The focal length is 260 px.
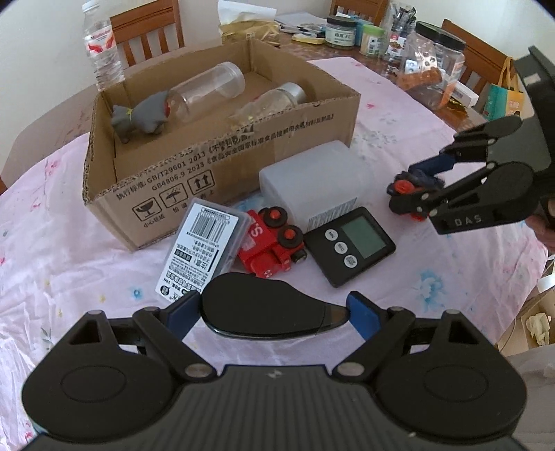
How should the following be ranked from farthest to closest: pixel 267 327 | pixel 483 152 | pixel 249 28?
pixel 249 28, pixel 483 152, pixel 267 327

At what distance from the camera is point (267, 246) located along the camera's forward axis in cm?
18.5

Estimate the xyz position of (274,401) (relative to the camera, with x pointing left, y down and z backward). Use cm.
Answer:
(0.0, 3.7, -4.9)

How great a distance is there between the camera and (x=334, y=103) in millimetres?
199

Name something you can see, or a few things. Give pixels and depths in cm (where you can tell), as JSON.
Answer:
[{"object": "clear plastic jar", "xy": [208, 90]}, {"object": "clear drill-bit style case", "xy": [205, 250]}, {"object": "grey toy animal", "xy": [142, 116], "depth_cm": 25.0}, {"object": "flat black oval case", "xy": [267, 314], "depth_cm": 13.6}, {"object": "water bottle", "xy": [101, 52]}, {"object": "silver-capped bottle", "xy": [274, 101], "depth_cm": 23.4}]

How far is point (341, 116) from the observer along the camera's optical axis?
214 millimetres

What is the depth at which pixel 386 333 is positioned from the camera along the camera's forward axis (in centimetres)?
7.6

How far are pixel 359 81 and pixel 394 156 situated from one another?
205 mm

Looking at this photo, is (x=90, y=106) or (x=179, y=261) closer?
(x=179, y=261)

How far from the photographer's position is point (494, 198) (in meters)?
0.115

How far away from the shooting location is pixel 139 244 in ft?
0.678

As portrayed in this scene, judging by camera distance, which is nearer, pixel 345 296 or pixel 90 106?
pixel 345 296

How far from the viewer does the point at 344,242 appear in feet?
0.683

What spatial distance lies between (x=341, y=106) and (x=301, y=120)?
1.69 inches

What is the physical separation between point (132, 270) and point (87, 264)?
0.183 feet

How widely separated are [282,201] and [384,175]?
0.444 feet

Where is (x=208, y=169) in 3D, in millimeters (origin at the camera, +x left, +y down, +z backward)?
(50, -48, -189)

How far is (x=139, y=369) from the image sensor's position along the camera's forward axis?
2.14 inches
